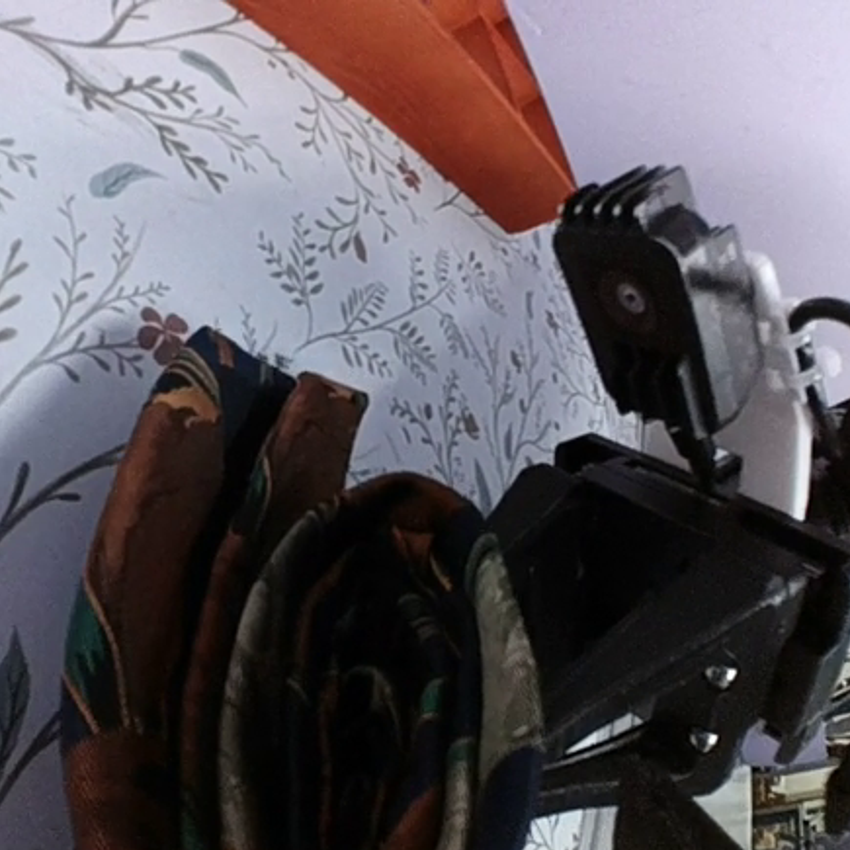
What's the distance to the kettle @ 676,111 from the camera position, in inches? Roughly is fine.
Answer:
No kettle visible
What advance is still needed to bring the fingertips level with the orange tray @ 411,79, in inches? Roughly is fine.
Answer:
Approximately 9 in
